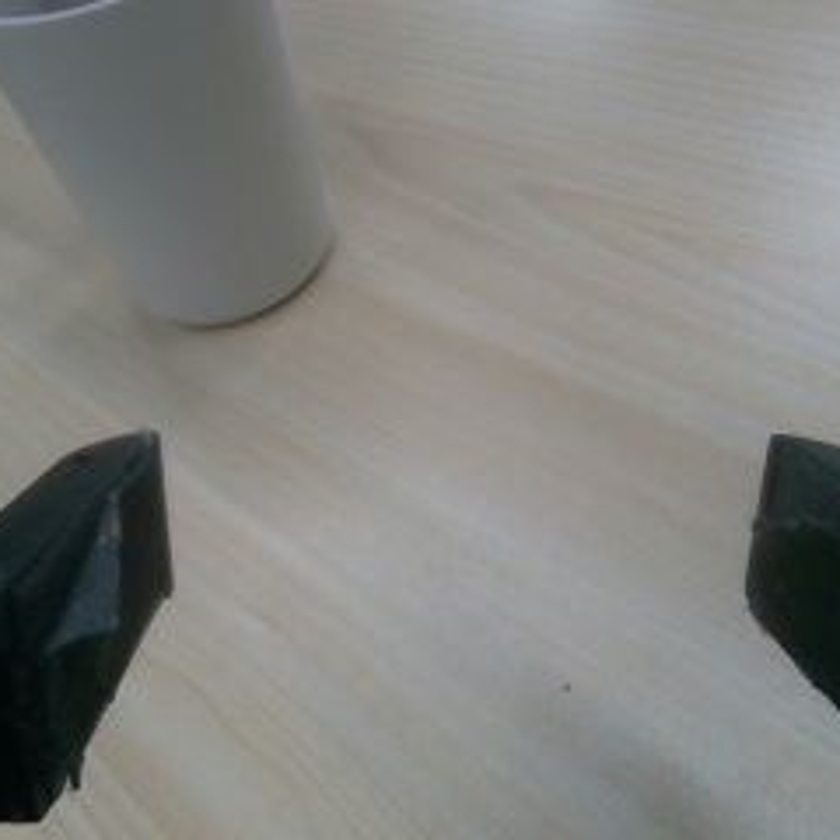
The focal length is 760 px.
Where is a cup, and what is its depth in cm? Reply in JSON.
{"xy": [145, 82], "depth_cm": 18.4}
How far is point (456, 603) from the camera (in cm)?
16.7
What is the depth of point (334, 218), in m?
0.264
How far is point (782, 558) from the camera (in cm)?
9.0
